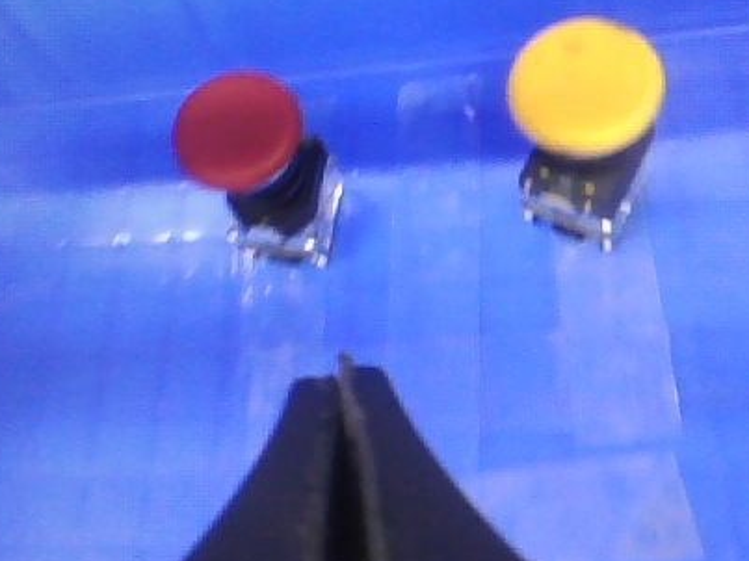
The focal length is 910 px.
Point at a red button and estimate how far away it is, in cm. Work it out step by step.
Pixel: (240, 125)
Opposite edges: (210, 184), (265, 74)
Span in the image = sqrt((265 - 210)^2 + (184 - 74)^2) = 123 px
Real span ≈ 3.6 cm
Depth = focal length * real span / span in the image = 910 * 3.6 / 123 = 26.6 cm
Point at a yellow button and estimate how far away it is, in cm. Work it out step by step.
Pixel: (586, 78)
Opposite edges: (508, 87), (664, 87)
Span in the image = 664 - 508 = 156 px
Real span ≈ 3.8 cm
Depth = focal length * real span / span in the image = 910 * 3.8 / 156 = 22.2 cm
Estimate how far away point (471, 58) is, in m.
0.334
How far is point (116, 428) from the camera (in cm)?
30.8
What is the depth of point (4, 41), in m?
0.335
